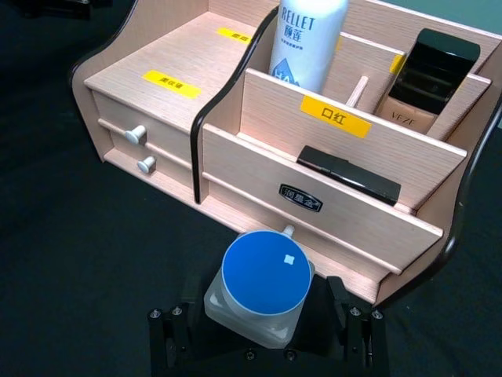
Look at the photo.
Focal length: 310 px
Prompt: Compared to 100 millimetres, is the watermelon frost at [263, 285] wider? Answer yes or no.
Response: No

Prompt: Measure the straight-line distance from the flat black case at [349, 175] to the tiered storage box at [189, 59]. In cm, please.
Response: 16.9 centimetres

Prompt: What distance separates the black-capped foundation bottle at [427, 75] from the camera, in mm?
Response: 197 millimetres

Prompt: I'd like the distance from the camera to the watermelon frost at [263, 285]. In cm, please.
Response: 17.8 centimetres

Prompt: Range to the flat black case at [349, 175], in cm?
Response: 22.6 centimetres

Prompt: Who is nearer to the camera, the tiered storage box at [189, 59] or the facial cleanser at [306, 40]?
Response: The facial cleanser

